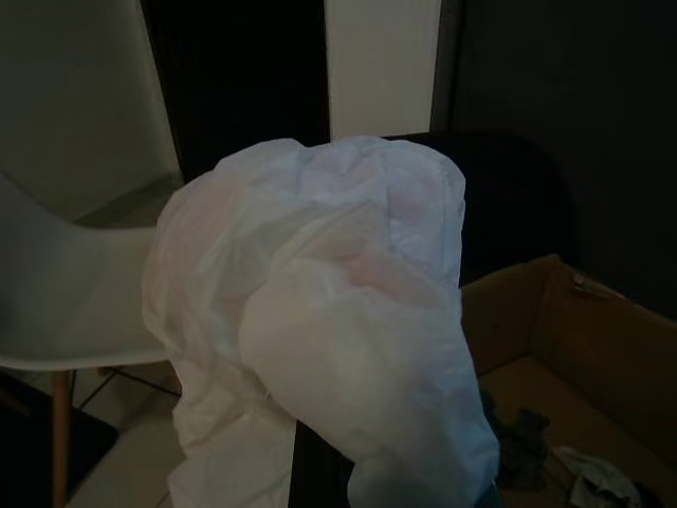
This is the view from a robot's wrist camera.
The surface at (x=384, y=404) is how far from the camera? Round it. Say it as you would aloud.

seven centimetres

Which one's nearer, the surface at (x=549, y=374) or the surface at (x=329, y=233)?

the surface at (x=329, y=233)

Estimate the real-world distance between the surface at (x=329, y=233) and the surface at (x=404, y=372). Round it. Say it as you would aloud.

three centimetres

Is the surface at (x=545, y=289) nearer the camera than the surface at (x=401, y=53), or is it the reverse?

the surface at (x=545, y=289)

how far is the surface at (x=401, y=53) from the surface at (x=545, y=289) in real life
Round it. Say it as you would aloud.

forty centimetres

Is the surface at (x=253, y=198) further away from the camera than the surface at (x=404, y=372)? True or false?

true

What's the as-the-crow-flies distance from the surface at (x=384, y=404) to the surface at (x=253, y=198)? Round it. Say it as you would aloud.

five centimetres

